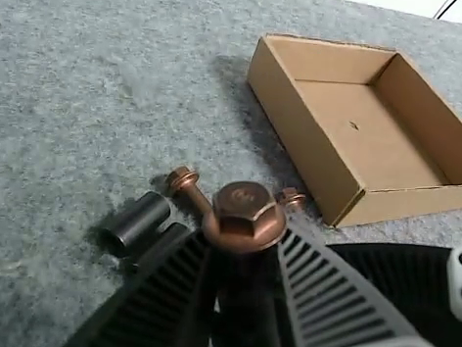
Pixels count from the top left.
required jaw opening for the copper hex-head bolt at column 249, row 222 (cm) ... 1.8
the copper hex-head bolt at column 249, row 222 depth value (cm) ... 10.1
